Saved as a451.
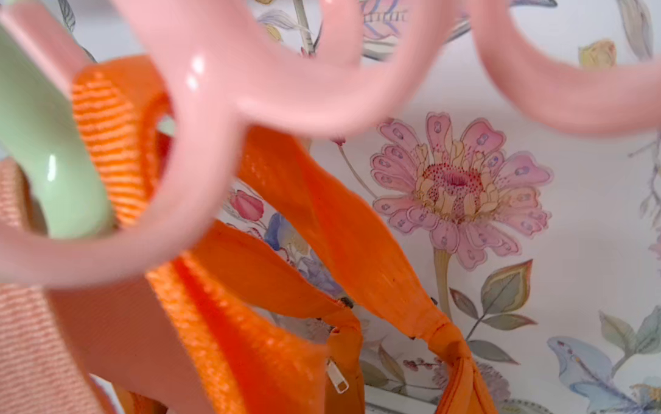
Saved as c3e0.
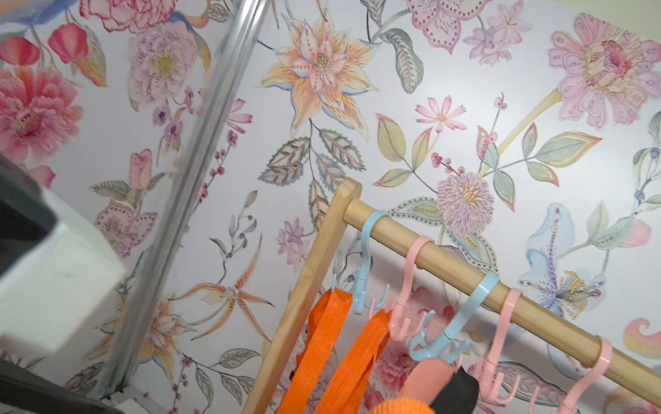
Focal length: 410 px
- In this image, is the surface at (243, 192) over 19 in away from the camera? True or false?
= true
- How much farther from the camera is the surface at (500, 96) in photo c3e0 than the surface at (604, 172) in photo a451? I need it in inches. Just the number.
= 14.4
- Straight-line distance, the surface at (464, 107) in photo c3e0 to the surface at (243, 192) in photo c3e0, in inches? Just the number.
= 16.7
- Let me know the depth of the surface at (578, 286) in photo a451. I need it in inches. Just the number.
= 13.0
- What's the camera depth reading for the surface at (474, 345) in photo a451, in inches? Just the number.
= 17.0
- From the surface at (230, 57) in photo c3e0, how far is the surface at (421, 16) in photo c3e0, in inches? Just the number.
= 13.3
